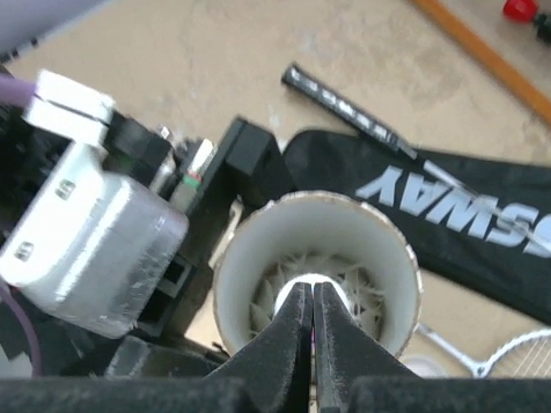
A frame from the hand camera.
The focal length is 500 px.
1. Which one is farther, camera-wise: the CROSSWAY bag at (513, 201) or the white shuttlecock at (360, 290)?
the CROSSWAY bag
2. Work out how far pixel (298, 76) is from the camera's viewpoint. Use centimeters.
61 cm
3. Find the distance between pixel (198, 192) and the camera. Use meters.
0.20 m
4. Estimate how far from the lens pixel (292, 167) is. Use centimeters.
59 cm
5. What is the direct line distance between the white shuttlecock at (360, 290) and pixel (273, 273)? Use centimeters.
3 cm
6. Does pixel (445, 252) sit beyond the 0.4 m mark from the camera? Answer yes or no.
yes
